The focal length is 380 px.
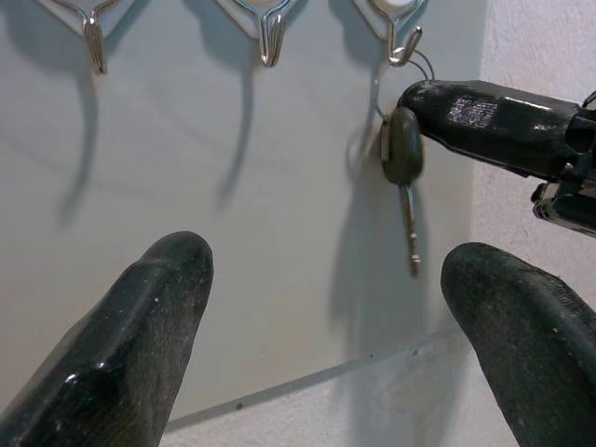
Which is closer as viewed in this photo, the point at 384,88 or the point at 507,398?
the point at 507,398

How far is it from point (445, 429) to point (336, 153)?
0.766 ft

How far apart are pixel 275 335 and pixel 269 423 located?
5.8 centimetres

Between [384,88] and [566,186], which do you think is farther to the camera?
[384,88]

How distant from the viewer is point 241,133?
163 mm

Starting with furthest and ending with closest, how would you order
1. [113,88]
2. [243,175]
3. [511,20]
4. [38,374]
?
1. [511,20]
2. [243,175]
3. [113,88]
4. [38,374]

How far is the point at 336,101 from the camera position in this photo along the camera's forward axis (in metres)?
0.176

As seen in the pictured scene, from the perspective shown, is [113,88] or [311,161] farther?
[311,161]

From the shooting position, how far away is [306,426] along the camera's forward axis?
0.748 ft

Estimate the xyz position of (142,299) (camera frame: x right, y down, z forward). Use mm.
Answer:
(-27, 13, 66)

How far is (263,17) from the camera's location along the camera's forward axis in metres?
0.154

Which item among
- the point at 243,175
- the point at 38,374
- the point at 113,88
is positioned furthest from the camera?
the point at 243,175

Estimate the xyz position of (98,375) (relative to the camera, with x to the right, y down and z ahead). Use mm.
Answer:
(-29, 22, 54)

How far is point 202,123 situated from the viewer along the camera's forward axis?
15.6 cm

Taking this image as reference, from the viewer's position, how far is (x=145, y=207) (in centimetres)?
15.6

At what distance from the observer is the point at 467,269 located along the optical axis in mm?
89

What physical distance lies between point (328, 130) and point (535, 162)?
0.285ft

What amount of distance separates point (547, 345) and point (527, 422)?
1.7cm

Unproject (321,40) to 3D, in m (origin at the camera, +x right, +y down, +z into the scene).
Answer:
(0.009, -0.080, 0.166)

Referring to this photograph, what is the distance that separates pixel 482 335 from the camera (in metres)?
0.084

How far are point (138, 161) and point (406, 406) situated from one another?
23.1cm

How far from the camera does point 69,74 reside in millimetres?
134

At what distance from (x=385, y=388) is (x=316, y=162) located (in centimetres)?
15.9
